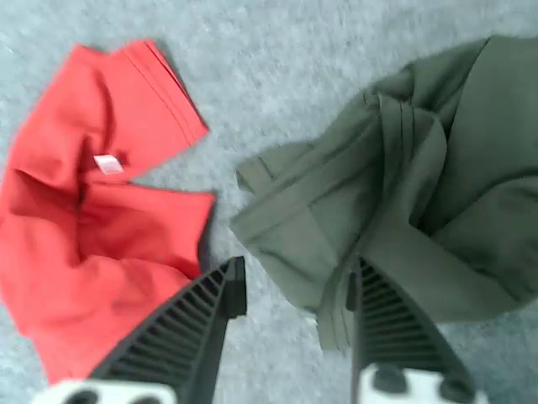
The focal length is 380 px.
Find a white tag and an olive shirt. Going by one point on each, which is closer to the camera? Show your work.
White tag: pixel (107, 163), depth ≈ 29.1 cm
Olive shirt: pixel (417, 184), depth ≈ 23.1 cm
Compare the depths: 23.1 < 29.1
Closer: olive shirt
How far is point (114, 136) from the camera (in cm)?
29.7
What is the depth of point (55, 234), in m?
0.244
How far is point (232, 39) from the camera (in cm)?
29.5
